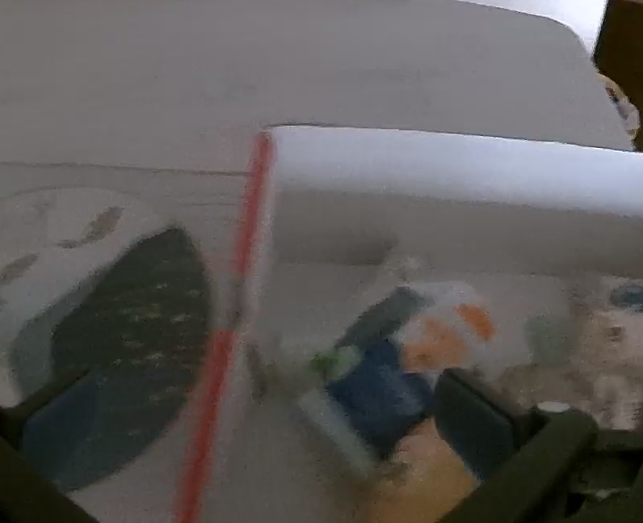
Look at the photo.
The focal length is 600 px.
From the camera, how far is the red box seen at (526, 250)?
It's roughly 36.3 cm from the lens.
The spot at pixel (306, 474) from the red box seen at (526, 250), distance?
It comes to 18.9 cm.
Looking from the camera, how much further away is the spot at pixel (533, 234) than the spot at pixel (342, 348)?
5.3 cm, approximately.
